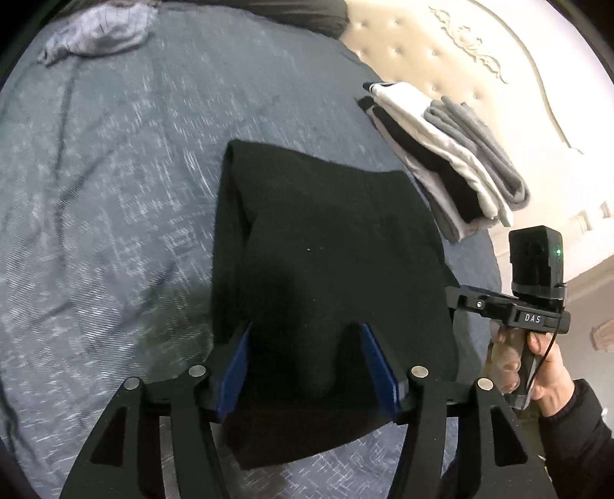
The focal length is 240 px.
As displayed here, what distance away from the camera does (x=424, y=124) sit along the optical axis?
334 millimetres

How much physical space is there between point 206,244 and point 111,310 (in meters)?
0.08

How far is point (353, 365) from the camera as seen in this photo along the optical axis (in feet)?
0.42

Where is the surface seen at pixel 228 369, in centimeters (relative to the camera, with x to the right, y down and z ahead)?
(-2.8, 3.9, 7.7)

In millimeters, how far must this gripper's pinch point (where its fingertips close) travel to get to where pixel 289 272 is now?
30

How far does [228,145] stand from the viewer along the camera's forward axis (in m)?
0.20

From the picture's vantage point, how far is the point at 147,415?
0.170 ft

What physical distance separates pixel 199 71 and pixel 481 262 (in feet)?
2.25

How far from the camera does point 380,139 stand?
0.42 metres

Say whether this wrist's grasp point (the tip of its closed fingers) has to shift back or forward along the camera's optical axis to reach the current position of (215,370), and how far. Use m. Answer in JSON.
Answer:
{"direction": "back", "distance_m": 0.055}

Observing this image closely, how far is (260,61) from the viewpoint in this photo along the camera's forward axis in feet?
1.01

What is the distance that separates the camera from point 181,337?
0.13m

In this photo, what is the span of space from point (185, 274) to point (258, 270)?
0.05 metres

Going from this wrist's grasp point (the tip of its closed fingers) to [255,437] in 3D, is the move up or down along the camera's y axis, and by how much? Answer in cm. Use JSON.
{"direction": "down", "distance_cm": 6.8}

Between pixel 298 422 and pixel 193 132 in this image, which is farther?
pixel 193 132

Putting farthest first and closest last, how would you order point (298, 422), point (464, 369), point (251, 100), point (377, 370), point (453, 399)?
point (464, 369), point (251, 100), point (298, 422), point (377, 370), point (453, 399)

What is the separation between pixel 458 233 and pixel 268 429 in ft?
1.38

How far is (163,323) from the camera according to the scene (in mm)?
126

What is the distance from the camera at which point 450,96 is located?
51.3cm

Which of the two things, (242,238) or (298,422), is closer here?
(298,422)

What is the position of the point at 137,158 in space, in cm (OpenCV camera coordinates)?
(-13.5, -8.2, 14.2)

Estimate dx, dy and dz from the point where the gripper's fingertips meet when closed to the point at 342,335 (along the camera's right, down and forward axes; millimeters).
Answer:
(22, 9, 2)

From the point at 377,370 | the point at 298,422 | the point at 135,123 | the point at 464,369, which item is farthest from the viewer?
the point at 464,369

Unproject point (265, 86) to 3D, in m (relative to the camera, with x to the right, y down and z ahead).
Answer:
(-0.060, -0.256, 0.278)

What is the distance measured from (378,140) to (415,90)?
0.18 m

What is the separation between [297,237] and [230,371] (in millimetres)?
96

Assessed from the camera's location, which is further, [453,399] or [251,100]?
[251,100]
